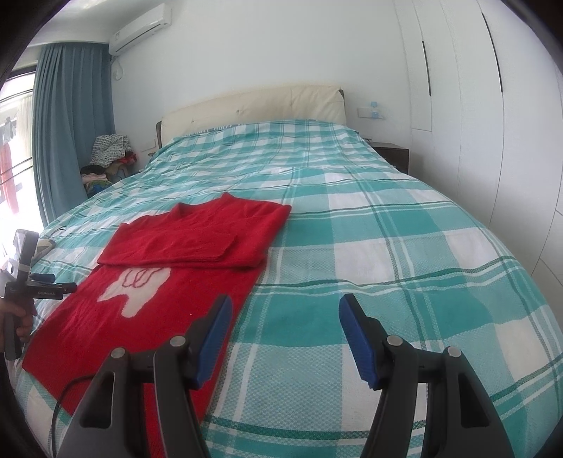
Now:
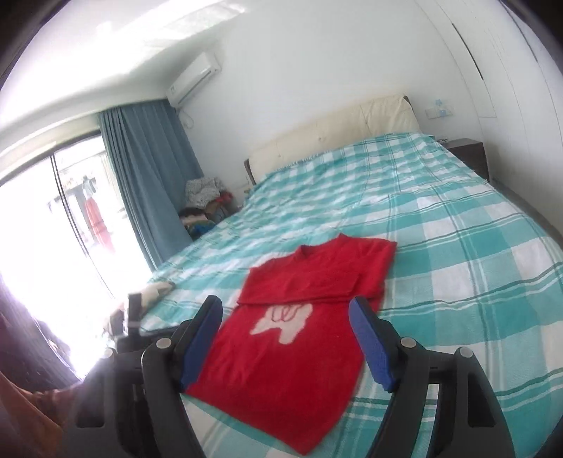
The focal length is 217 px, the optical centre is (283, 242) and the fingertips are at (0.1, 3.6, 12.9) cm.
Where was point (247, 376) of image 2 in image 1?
[82, 353]
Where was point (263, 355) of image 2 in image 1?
[102, 329]
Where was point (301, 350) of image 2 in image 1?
[144, 327]
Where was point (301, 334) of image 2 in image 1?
[148, 306]
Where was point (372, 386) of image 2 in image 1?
[238, 400]
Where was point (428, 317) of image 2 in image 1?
[328, 301]
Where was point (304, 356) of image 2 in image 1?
[147, 335]
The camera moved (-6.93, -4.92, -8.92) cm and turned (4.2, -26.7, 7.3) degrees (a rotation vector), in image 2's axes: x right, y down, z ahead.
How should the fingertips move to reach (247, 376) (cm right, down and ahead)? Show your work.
Match in image 1: (82, 353)
Lens distortion: too large to triangulate
Estimated depth ≈ 30.2 cm
Right of the camera ≈ -5.9 cm
Down from the camera ≈ 21.7 cm
Offset = (right, down, depth) - fingertips = (-5.9, 21.7, 30.2) - (0.1, 3.6, 12.9) = (-6.0, 18.1, 17.3) cm
Would closing now pinch that exact spot? no
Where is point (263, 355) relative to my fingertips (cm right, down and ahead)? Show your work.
Match in image 1: (102, 329)
Lens distortion: too large to triangulate
Estimated depth ≈ 33.4 cm
Right of the camera ≈ -3.4 cm
Down from the camera ≈ 19.2 cm
Offset = (right, down, depth) - fingertips = (-3.4, 19.2, 33.4) - (0.1, 3.6, 12.9) = (-3.5, 15.6, 20.5) cm
Would closing now pinch that exact spot? no
